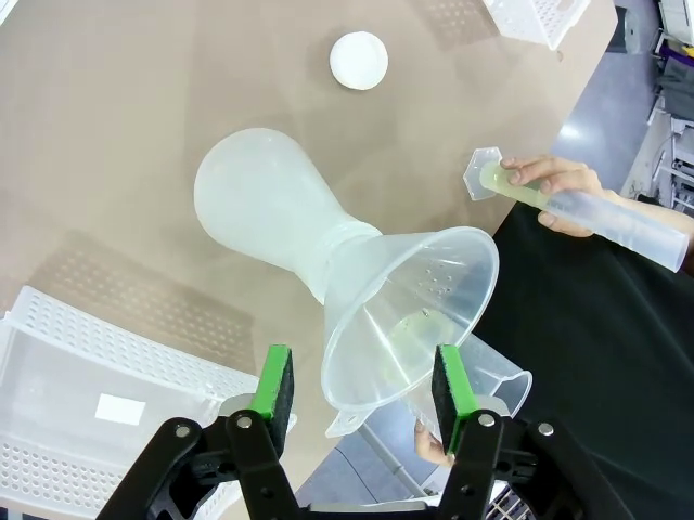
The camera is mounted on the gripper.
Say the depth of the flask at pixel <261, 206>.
9 inches.
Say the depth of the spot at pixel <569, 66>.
19 inches.
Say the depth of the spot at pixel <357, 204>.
15 inches.
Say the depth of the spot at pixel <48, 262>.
10 inches.
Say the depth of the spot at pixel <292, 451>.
20 inches.
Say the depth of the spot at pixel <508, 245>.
21 inches.
